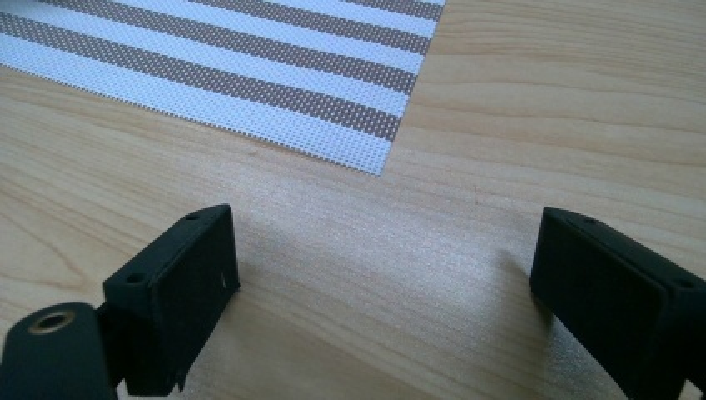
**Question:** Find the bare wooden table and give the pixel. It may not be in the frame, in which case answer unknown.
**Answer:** (467, 242)

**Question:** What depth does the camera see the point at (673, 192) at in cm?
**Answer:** The range from the camera to the point at (673, 192) is 11.6 centimeters.

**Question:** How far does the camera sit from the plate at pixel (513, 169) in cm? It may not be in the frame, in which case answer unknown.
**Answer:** unknown

